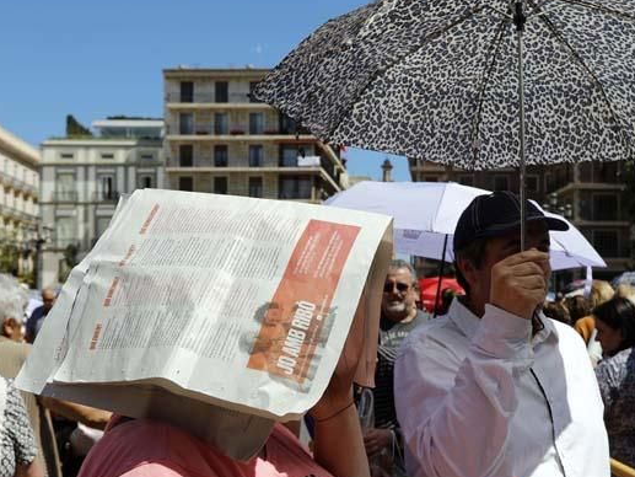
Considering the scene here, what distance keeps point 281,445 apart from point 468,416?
565 mm

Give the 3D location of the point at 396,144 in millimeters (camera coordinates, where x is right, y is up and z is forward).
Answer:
(269, 322, 2974)

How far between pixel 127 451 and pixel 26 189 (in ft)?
275

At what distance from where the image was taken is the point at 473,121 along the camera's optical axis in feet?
9.90

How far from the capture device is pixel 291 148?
262 feet

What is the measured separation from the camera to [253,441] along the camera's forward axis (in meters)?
1.32

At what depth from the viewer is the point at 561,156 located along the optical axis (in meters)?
2.99

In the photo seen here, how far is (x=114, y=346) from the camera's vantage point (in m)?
1.24

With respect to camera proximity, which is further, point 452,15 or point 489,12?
point 489,12

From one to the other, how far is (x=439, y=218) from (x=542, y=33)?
2243mm

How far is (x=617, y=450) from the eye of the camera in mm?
4989

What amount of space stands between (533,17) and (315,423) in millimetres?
1640

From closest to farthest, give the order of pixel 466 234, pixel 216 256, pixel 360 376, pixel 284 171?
pixel 216 256
pixel 360 376
pixel 466 234
pixel 284 171

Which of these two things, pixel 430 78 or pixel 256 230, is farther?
pixel 430 78

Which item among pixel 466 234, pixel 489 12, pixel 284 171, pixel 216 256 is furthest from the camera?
pixel 284 171

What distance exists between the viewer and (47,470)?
15.7ft

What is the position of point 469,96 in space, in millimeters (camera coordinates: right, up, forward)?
(526, 491, 2986)

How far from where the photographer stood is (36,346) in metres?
1.35

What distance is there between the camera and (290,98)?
2913 millimetres

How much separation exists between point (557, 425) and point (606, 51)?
129cm

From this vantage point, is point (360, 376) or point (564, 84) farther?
point (564, 84)

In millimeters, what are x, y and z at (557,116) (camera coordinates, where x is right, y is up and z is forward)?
(834, 427, 2987)

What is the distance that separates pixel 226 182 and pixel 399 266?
73025 mm
